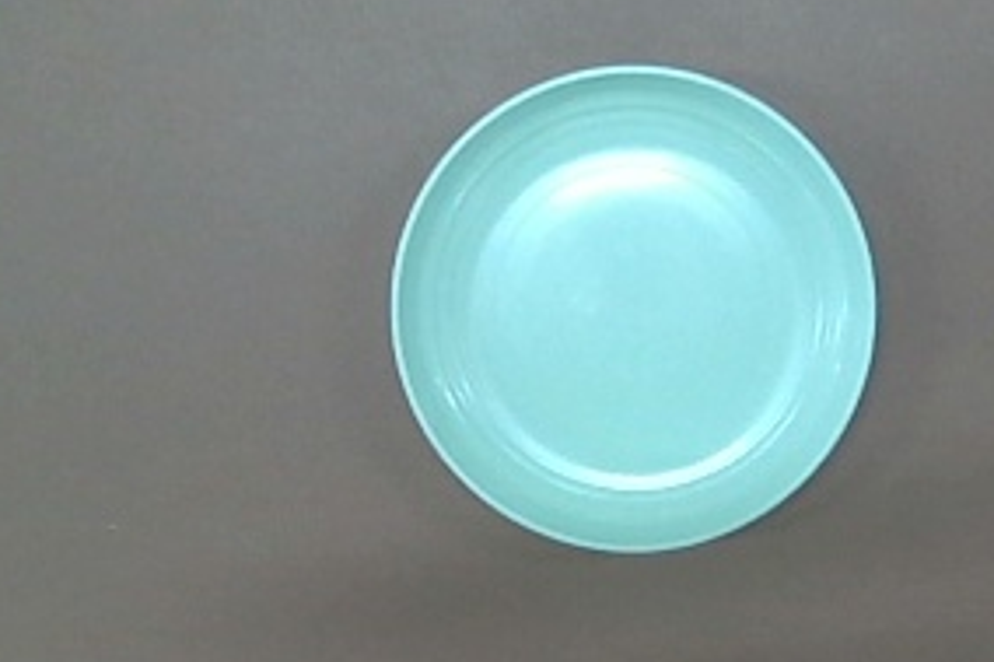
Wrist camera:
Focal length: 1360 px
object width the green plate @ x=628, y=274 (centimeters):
19.6
